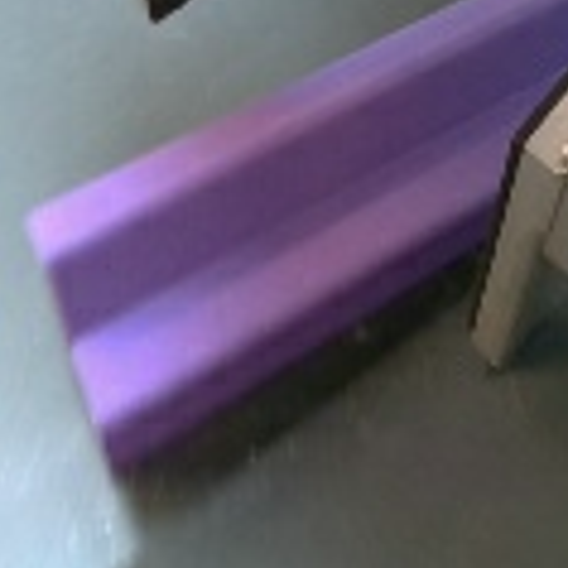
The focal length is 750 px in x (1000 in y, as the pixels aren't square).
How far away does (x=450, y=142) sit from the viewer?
0.161m

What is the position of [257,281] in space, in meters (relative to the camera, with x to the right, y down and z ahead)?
(-0.005, 0.000, 0.143)

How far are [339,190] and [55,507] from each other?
7.5 centimetres

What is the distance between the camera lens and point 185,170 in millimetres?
145

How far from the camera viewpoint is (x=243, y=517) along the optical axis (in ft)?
0.453

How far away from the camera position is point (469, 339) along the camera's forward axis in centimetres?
15.6

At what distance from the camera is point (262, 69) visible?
213 millimetres

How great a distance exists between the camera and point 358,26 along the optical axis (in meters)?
0.221

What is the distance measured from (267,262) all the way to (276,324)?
0.010 m

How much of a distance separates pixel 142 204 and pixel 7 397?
2.01 inches

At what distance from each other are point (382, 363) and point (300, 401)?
0.018 m

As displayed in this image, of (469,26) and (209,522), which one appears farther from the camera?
(469,26)

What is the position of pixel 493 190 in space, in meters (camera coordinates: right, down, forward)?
(0.044, -0.015, 0.156)

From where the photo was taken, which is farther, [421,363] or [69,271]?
[421,363]

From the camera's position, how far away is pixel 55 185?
0.192 metres

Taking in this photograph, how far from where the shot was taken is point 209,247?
0.473 ft

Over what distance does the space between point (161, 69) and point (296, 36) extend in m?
0.040

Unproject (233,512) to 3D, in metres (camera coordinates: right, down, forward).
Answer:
(-0.009, 0.031, 0.138)

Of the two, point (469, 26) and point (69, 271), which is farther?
point (469, 26)

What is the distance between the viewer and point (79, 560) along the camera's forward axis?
14.8 cm

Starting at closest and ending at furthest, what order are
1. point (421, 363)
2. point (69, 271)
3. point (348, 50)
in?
1. point (69, 271)
2. point (421, 363)
3. point (348, 50)

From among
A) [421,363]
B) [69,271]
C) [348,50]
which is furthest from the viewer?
[348,50]
